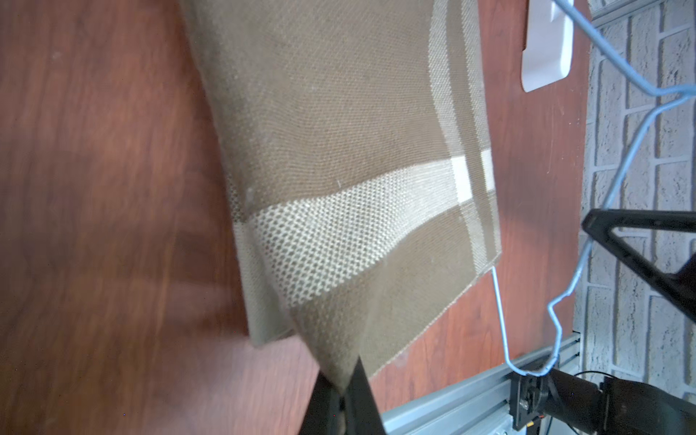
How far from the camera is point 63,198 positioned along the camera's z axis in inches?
3.34

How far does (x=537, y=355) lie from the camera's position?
391mm

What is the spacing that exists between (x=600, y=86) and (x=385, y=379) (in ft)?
2.751

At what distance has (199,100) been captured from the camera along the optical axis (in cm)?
10.7

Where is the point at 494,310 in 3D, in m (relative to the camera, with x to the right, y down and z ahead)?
(0.185, 0.098, 0.295)

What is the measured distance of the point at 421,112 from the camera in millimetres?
164

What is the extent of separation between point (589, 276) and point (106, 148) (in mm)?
835

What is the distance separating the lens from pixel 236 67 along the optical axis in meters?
0.094

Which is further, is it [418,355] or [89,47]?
[418,355]

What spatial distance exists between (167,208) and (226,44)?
66 millimetres

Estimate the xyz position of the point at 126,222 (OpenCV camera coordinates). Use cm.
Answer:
(-8.4, -0.1, 9.5)

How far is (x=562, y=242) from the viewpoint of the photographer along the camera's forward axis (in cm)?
46.3

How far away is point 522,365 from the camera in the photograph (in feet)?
1.154

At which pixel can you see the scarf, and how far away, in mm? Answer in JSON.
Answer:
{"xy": [338, 150], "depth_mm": 110}

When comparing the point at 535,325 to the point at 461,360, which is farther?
the point at 535,325

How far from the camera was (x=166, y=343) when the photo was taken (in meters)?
0.103

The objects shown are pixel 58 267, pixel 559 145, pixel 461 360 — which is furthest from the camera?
pixel 559 145

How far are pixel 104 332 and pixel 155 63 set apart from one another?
100 millimetres
